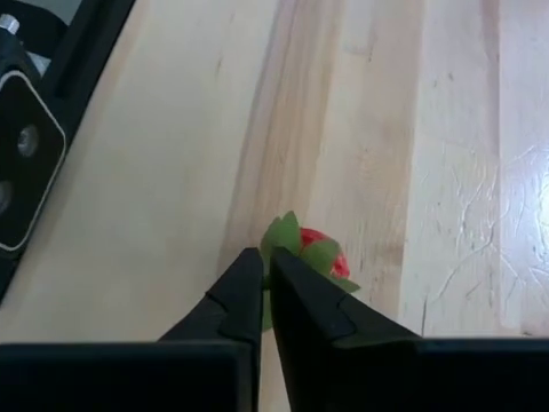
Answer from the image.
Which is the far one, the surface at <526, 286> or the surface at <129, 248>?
I'd go with the surface at <526, 286>.
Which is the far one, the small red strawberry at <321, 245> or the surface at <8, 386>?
I'd go with the small red strawberry at <321, 245>.
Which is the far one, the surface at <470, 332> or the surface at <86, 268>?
I'd go with the surface at <470, 332>.
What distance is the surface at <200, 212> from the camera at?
The surface at <200, 212> sits about 14.1 centimeters away.
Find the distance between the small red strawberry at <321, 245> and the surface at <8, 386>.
I get 11.5 centimeters.
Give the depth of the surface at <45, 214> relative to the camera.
Looks like 12.5 centimeters.
